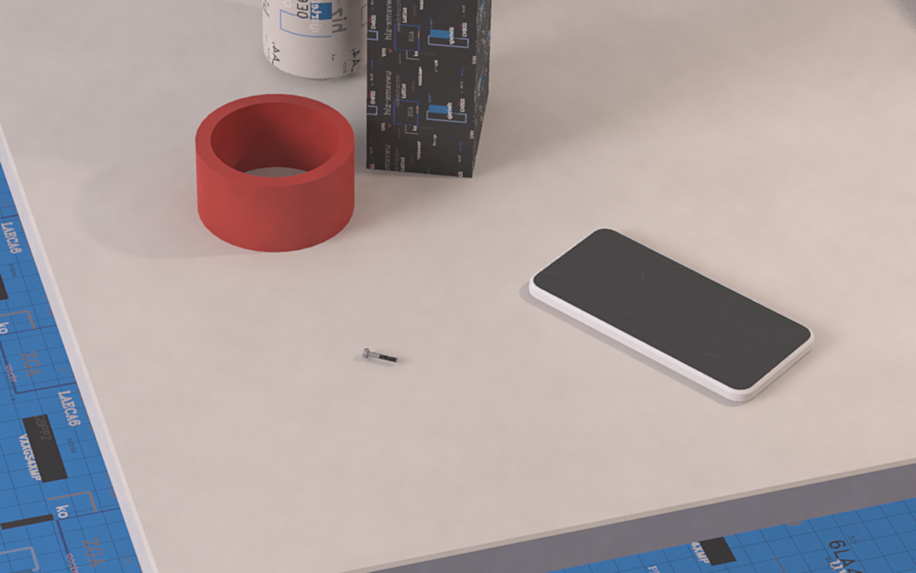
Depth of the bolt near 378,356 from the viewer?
~1.82 metres
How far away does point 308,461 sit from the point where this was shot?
~1.76 metres
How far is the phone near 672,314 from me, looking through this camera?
~1.85 metres
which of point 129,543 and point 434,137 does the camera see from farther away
point 129,543
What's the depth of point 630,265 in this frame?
~1.89 metres
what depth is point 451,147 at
~1.95 metres
